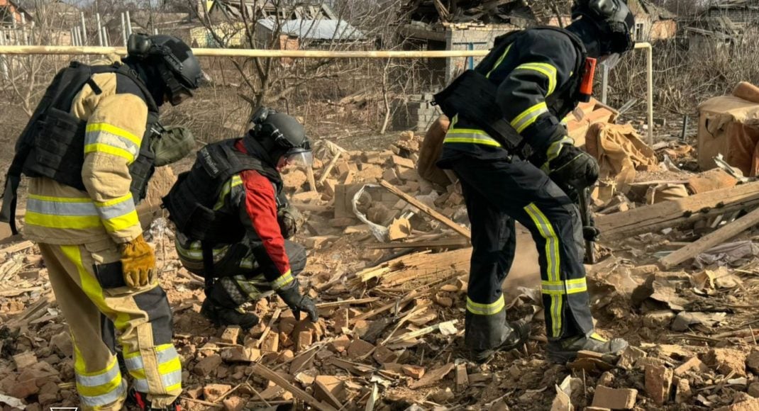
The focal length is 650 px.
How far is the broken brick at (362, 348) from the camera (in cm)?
428.5
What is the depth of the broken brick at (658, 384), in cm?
301.0
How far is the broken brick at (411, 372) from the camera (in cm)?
392.8
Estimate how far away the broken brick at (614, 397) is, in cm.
295.7
